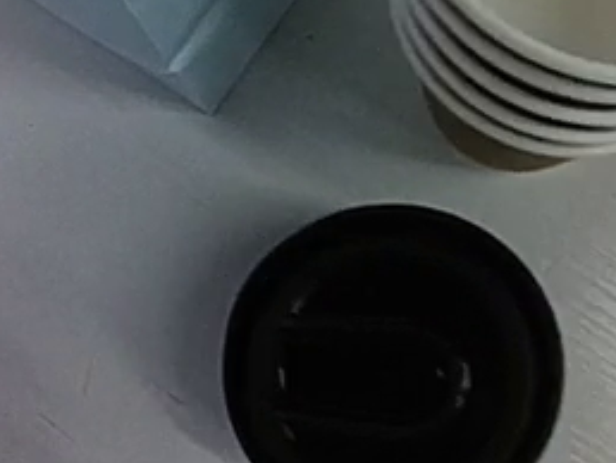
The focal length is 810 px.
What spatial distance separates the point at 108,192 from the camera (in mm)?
285

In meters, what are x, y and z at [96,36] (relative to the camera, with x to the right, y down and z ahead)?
(-0.074, -0.065, 0.269)

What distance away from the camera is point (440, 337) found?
9.03 inches

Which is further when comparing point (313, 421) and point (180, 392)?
point (180, 392)

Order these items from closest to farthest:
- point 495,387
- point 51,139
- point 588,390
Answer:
point 495,387, point 588,390, point 51,139

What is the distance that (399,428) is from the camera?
0.748 ft

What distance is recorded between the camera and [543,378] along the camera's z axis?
0.227m

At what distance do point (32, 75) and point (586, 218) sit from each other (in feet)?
0.685

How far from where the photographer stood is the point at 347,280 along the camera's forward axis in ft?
0.761

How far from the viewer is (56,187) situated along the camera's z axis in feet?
0.943

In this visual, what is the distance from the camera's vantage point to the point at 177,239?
0.920ft

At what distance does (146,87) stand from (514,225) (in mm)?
139

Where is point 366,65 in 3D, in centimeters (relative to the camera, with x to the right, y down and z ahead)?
(2.0, -5.8, 28.1)

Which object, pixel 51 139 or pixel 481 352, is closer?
pixel 481 352

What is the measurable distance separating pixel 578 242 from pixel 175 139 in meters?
0.145

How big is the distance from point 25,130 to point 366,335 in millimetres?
151

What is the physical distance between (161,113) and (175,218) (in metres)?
0.038

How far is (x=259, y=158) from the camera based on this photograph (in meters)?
0.281

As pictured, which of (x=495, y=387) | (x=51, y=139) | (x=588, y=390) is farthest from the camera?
(x=51, y=139)

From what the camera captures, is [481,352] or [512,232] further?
[512,232]

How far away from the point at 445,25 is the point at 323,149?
0.124 metres

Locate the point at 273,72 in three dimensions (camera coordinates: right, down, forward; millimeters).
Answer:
(-12, -56, 283)

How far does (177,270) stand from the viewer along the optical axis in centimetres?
27.9
